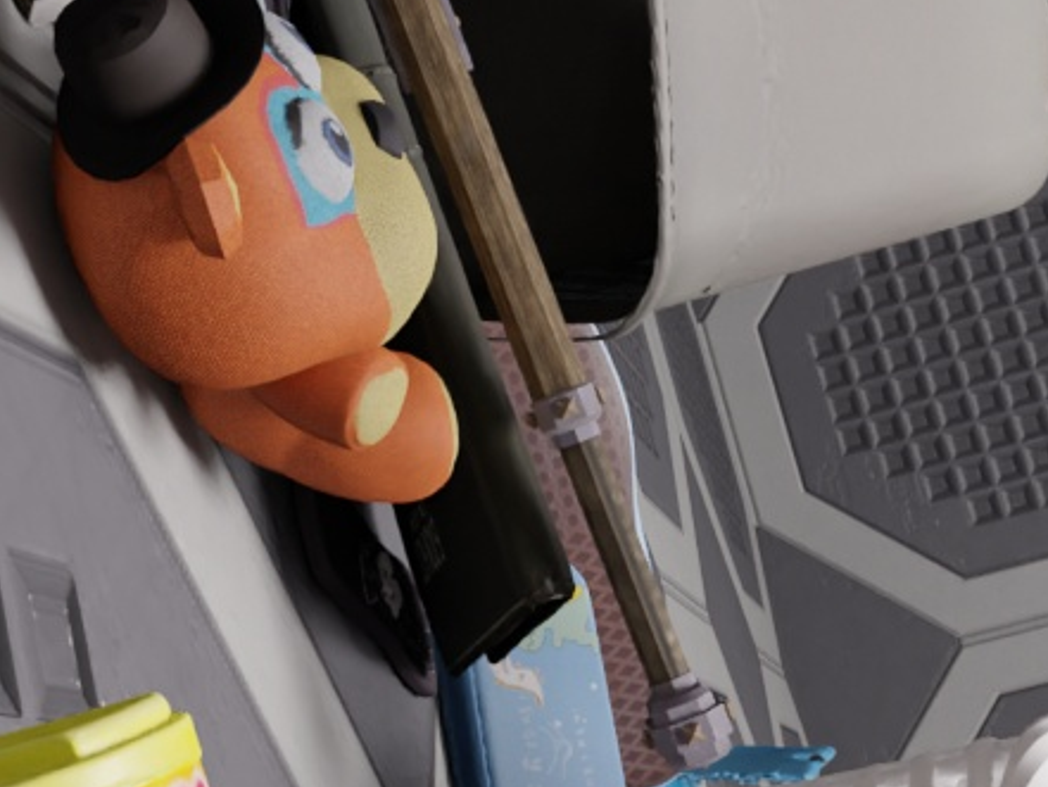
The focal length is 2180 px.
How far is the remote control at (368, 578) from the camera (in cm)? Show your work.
Edge pixels: (291, 484), (434, 696)
Physical size across the view ≈ 8.5 cm
Size in the image = √((434 − 291)² + (696 − 484)²) = 256 px
Distance = focal length × physical size ÷ size in the image = 2180 × 8.5 ÷ 256 = 72.4 cm
